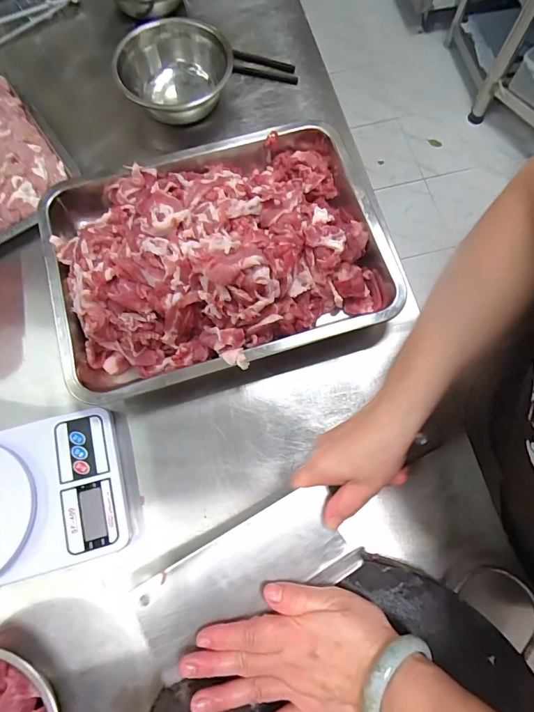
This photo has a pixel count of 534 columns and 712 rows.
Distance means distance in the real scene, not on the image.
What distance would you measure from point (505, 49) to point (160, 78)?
1389mm

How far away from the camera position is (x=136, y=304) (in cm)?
37.3

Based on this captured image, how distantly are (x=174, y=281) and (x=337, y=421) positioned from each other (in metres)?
0.215

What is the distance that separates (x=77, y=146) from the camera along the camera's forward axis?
1.676ft

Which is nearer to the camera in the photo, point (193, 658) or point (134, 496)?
point (193, 658)

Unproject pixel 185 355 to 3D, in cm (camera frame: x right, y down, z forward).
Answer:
(-8.1, 0.0, 39.1)

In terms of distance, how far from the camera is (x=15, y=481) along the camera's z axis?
36.4 cm

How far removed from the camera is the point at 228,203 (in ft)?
1.259

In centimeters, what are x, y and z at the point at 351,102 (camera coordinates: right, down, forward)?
(32.6, -98.2, 153.0)

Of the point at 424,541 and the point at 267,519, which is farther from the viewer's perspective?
the point at 424,541

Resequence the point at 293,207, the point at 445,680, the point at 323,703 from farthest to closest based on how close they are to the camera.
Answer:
the point at 293,207, the point at 323,703, the point at 445,680

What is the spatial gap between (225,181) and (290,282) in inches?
4.92

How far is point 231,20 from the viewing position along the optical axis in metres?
0.555

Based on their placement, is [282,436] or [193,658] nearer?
[193,658]

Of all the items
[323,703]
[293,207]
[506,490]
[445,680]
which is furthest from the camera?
[293,207]

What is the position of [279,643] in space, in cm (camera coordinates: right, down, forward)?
(0.9, 21.8, 29.9)

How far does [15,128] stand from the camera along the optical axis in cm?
48.0

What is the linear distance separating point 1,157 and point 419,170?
1.397 metres

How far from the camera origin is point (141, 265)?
0.370m

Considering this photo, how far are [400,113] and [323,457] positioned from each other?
1620 mm

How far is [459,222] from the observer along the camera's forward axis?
4.632 ft

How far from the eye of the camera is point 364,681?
10.73 inches

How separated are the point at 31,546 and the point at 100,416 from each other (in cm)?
12.5
